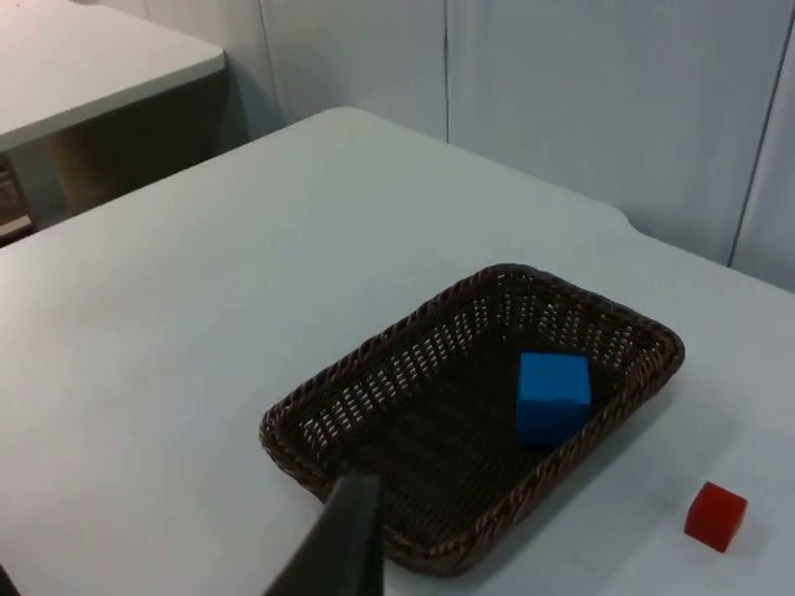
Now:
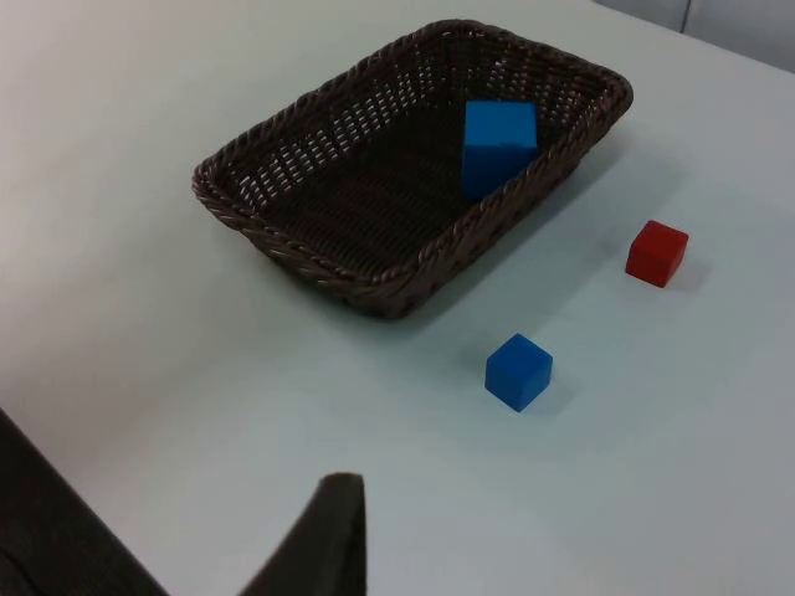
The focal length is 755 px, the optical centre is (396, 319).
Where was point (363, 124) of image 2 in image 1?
[421, 363]
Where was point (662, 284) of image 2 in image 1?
[722, 549]
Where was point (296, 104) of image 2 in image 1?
[359, 350]
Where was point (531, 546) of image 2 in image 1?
out of view
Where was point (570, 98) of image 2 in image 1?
[622, 345]
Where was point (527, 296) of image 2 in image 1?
[584, 555]
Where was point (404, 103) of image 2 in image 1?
[460, 340]
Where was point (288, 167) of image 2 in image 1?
[350, 406]
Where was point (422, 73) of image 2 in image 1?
[478, 312]
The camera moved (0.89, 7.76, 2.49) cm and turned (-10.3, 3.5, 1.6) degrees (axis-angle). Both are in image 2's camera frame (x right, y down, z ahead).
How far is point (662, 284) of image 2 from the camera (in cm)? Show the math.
Same point in image 1: (722, 549)
Lens distortion: small
Without the rotation = (722, 549) rotated by (10.3, -3.5, -1.6) degrees = (662, 395)
Disparity in y = 395 − 284 = 111 px
Pixels from centre = 395 − 319 = 76 px
Depth = (focal length × move down − pixels from centre × move ahead) / disparity = (755 × 7.76 − 76 × 2.49) / 111 = (5858.8 − 189.24) / 111 = 5669.56 / 111 = 51.1 cm
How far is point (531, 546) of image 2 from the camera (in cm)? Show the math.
Same point in image 1: out of view, so can't triangulate
Depth ≈ 40.2 cm
